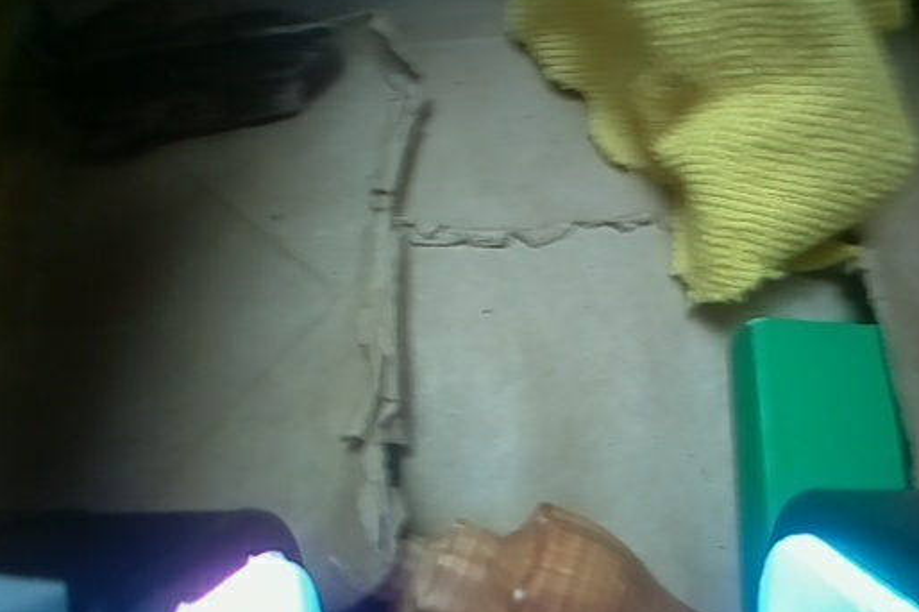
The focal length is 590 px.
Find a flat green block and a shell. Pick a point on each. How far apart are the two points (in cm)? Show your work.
Flat green block: at (819, 416), depth ≈ 11.4 cm
Shell: at (553, 611), depth ≈ 9.0 cm
Gap in the image plane ≈ 6.1 cm
Depth gap = 11.4 − 9.0 = 2.4 cm
Straight-line distance = √(gap in the image plane² + depth gap²) = √(6.1² + 2.4²) = 6.6 cm
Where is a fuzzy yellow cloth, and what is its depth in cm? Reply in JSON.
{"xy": [733, 83], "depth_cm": 12.1}
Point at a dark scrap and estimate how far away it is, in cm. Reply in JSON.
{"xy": [161, 76], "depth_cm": 13.8}
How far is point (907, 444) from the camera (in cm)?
11.1
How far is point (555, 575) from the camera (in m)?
0.09
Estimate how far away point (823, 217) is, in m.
0.12
